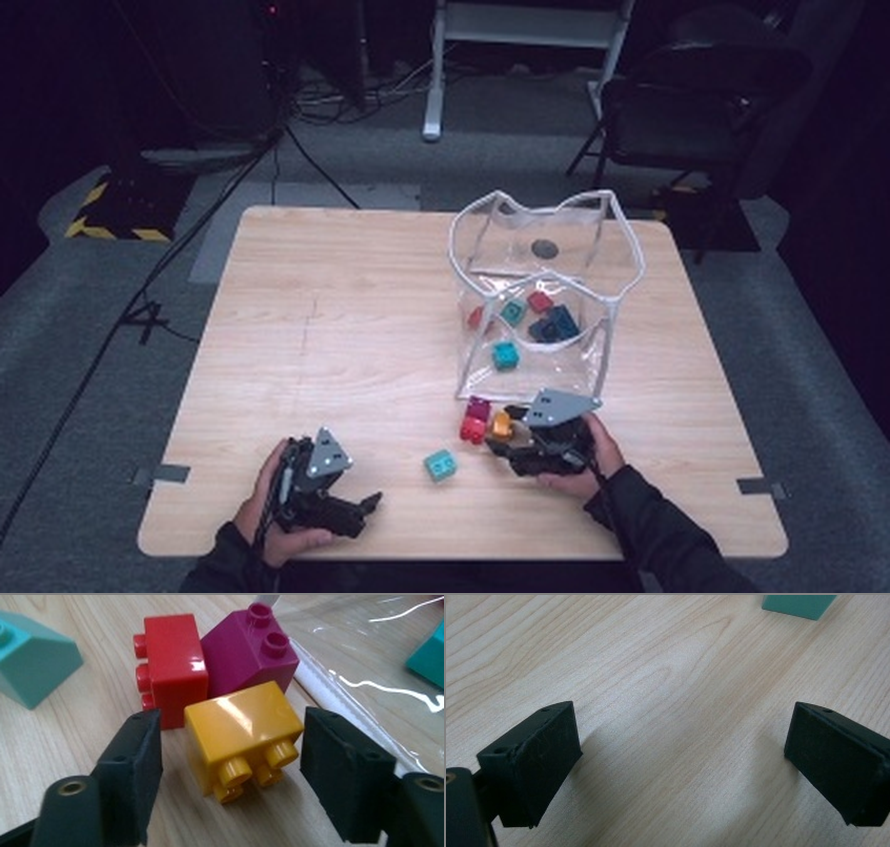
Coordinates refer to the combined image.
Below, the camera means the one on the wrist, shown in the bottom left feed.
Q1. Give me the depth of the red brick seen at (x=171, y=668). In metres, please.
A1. 0.097 metres.

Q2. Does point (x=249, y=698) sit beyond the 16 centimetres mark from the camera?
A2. No.

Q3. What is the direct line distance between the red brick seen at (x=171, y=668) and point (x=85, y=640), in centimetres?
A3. 7.0 centimetres.

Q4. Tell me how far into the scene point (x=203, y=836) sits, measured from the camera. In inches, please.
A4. 4.0 inches.

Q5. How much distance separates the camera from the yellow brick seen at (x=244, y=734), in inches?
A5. 3.4 inches.

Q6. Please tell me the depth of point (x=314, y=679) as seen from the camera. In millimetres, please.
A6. 135 millimetres.

